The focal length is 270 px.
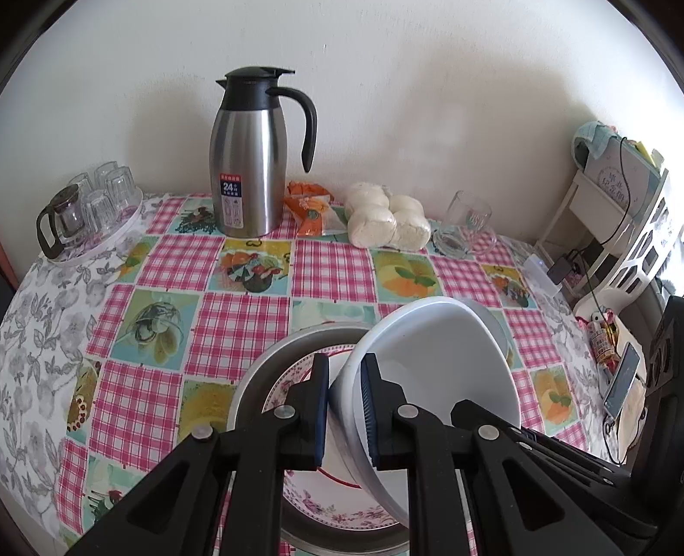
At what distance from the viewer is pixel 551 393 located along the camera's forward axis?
313 millimetres

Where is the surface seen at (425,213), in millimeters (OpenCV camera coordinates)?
(208, -164, 629)

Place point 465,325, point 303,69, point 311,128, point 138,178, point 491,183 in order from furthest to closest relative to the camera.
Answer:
point 491,183 → point 138,178 → point 303,69 → point 311,128 → point 465,325

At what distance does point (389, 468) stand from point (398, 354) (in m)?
0.096

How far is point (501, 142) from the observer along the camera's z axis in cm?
48.1

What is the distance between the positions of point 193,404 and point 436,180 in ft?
2.040

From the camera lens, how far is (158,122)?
391 millimetres

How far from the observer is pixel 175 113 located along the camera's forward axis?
0.389 meters

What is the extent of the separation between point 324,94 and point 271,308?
39.9 cm

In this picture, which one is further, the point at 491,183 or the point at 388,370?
the point at 491,183

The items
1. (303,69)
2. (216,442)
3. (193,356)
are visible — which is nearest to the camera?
(216,442)

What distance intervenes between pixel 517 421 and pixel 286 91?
0.427 meters

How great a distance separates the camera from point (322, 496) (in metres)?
0.168

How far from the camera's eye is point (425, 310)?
13.1cm

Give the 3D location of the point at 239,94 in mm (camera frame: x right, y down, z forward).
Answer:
(-138, -253, 279)

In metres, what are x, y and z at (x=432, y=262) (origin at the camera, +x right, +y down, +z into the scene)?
(0.168, -0.030, 0.474)

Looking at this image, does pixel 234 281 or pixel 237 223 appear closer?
pixel 234 281

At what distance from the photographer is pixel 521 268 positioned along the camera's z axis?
21.03 inches

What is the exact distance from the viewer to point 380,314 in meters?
0.371

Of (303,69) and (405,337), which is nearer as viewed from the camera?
(405,337)

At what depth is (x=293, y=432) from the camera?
0.072 meters

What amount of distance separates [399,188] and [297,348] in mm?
462

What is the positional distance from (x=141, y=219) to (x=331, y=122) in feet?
1.412
